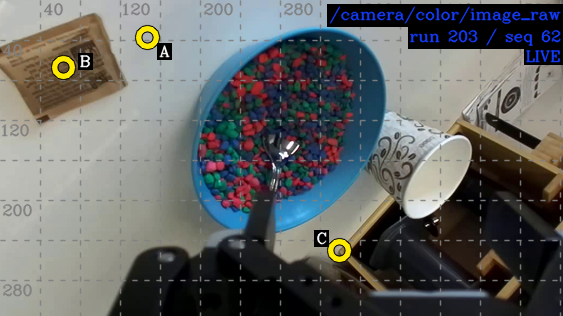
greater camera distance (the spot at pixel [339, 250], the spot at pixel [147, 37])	The spot at pixel [339, 250]
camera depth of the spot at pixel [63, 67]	25 centimeters
